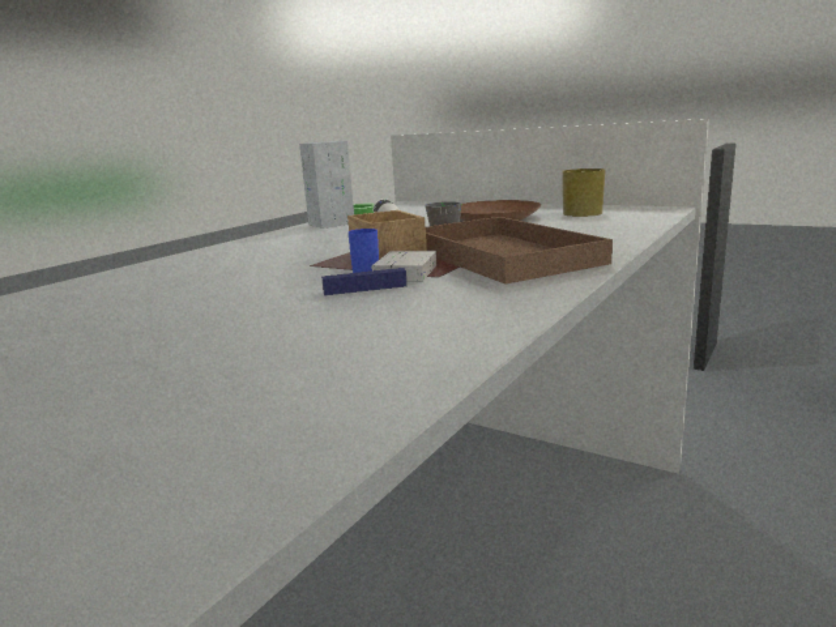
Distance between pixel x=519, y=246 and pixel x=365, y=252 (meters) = 0.29
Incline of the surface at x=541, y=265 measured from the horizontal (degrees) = 90
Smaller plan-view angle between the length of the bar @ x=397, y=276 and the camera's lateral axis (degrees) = 12
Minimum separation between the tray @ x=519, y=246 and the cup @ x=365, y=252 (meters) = 0.11
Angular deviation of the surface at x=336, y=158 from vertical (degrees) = 0
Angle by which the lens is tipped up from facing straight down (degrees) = 72
